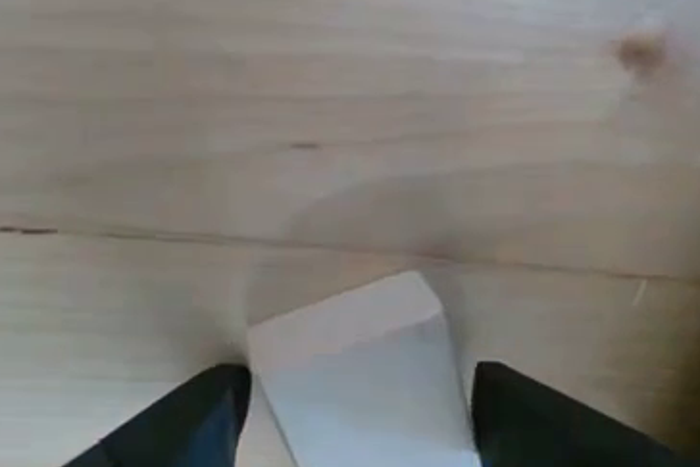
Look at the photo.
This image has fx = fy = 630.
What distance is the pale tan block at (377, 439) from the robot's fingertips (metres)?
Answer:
0.009 metres
